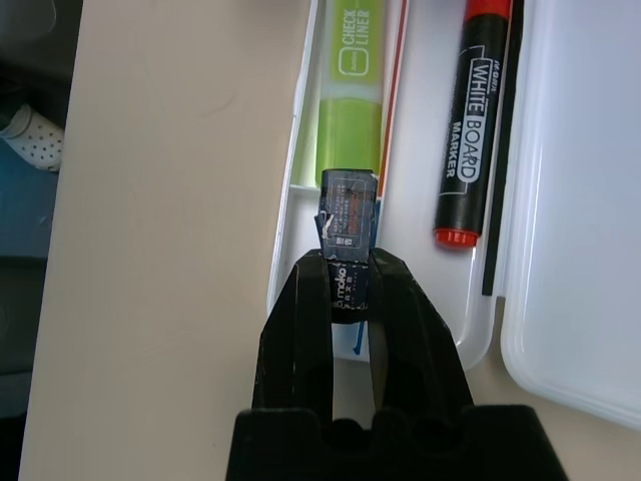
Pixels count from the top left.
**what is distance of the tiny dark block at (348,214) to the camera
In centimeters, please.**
11.1 cm.

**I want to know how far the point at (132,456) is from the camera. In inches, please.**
6.0 in.

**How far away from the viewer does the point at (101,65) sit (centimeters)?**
16.0 cm.

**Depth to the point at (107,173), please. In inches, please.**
6.2 in.

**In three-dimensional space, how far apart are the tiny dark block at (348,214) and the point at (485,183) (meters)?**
0.070 m.

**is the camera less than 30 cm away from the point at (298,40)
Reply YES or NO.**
YES.

